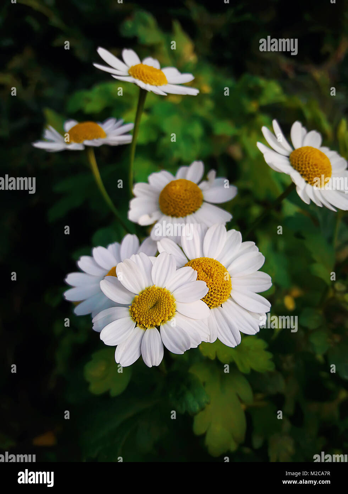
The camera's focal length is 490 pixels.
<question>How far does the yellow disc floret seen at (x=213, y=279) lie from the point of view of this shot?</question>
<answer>Roughly 10 centimetres from the viewpoint.</answer>
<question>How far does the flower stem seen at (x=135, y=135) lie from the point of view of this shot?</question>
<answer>Roughly 12 centimetres from the viewpoint.</answer>
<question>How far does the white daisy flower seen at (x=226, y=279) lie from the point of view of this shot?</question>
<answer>Roughly 10 centimetres from the viewpoint.</answer>
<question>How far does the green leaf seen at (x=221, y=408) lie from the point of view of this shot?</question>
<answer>Roughly 12 centimetres from the viewpoint.</answer>
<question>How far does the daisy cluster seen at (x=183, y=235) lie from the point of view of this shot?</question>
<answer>Roughly 11 centimetres from the viewpoint.</answer>
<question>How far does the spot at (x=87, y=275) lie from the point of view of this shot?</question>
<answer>Roughly 11 centimetres from the viewpoint.</answer>
